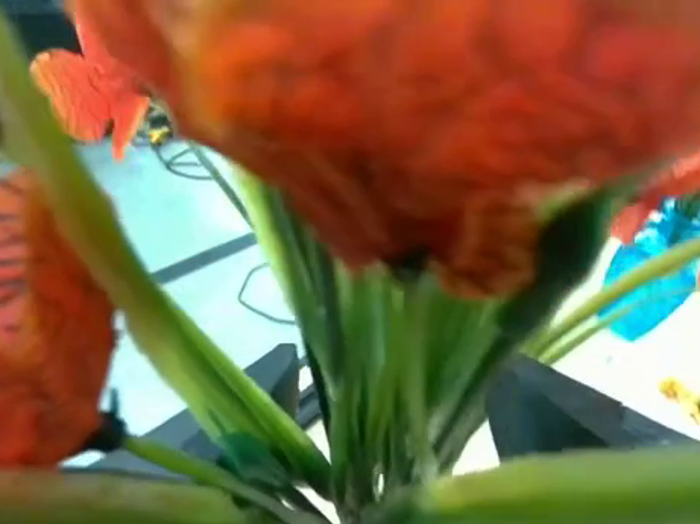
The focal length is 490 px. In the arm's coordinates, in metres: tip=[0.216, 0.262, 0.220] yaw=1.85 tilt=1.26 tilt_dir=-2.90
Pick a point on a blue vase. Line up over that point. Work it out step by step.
Blue vase: pixel (658, 296)
Going straight down, the gripper lands: below the image
Gap right in the image ≈ 0.281 m
Gap up in the image ≈ 0.254 m
Image right, in the arm's axes = (cos(yaw), sin(yaw)) = (cos(1.85), sin(1.85)) = (-0.276, 0.961)
Image up, in the arm's axes = (-sin(yaw), cos(yaw)) = (-0.961, -0.276)
Move = gap right × image right + gap up × image up = 0.281 × (-0.276, 0.961) + 0.254 × (-0.961, -0.276) = (-0.322, 0.200) m
Goal = tip + move = (0.216, 0.262) + (-0.322, 0.200) = (-0.106, 0.462) m
Distance to move = √((-0.322)² + 0.200²) = 0.379 m
Lined up before moving (within 0.02 m)? 0.379 ≥ 0.02, so no
